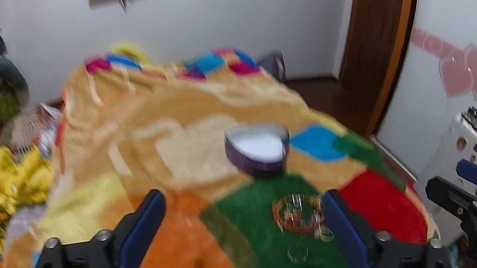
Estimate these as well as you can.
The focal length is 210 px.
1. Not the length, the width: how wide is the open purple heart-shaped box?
8.9 centimeters.
